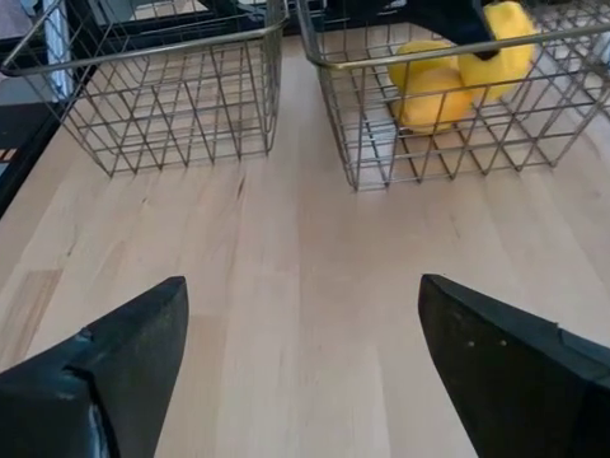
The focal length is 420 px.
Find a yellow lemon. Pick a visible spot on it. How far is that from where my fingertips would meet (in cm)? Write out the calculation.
Where the fingertips would meet: pixel (301, 299), depth ≈ 10.9 cm
Yellow lemon: pixel (417, 113), depth ≈ 35.6 cm
Forward = object depth − fingertip depth = 35.6 − 10.9 = 24.7 cm
Right of the fingertips ≈ 12.4 cm
Down from the fingertips ≈ -11.7 cm
Straight-line distance = √(forward² + right² + down²) = √(24.7² + 12.4² + (-11.7)²) = 30.0 cm
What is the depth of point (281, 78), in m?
0.475
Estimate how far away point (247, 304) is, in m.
0.282
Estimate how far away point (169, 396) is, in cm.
9.5
